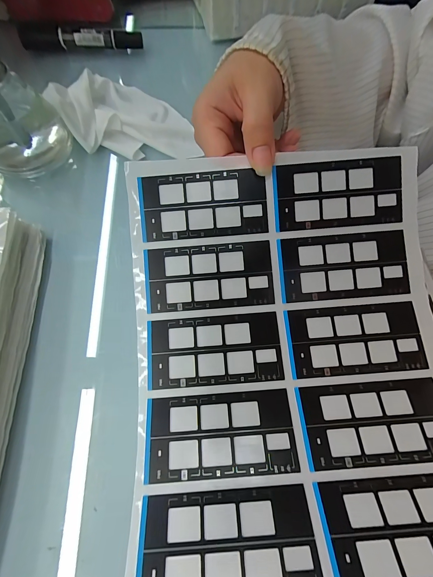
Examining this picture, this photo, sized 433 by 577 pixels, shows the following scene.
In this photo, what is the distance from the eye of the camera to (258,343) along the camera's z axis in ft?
0.609

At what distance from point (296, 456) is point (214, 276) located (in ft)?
0.404

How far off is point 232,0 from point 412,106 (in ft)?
0.810

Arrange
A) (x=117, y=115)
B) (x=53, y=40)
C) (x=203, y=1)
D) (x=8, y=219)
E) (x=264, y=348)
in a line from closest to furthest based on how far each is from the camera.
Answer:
(x=264, y=348)
(x=8, y=219)
(x=117, y=115)
(x=53, y=40)
(x=203, y=1)

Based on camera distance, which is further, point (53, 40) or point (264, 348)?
point (53, 40)

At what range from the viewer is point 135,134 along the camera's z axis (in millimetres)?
282

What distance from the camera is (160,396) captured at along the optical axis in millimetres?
177

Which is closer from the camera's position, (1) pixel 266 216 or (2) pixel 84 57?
(1) pixel 266 216

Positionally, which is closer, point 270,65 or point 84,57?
point 270,65

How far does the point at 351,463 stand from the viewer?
158 mm

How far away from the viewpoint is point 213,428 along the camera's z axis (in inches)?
6.65

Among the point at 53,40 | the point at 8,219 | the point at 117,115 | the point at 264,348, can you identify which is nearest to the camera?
the point at 264,348

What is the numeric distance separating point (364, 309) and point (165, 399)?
14.9cm

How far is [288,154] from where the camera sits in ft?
0.622

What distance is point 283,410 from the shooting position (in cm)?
17.2

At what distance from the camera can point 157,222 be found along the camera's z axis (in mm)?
195

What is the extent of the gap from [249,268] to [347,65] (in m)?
0.201

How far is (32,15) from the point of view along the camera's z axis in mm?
353

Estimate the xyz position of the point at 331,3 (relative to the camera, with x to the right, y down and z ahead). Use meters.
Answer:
(0.145, -0.359, 0.341)

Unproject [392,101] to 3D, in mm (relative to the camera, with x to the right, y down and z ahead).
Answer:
(176, -187, 270)

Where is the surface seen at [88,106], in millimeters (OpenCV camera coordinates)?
(-129, -184, 273)

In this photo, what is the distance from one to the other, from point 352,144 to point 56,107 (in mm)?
286

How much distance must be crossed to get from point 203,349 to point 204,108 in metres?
0.167
